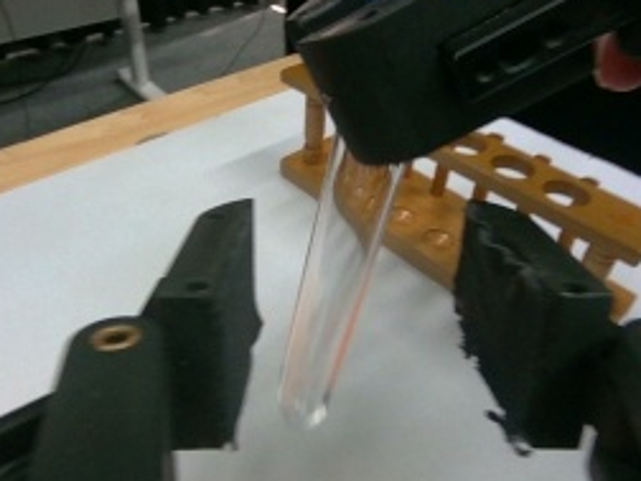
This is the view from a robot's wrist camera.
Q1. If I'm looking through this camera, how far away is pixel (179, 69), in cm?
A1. Maybe 200.6 centimeters.

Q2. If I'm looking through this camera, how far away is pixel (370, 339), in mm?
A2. Close to 306 millimeters.

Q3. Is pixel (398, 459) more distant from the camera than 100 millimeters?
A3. yes

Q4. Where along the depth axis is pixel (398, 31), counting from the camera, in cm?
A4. Roughly 7.6 centimeters.

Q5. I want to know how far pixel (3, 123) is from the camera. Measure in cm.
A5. That's 164.9 centimeters.

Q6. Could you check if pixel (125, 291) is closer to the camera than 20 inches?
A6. yes

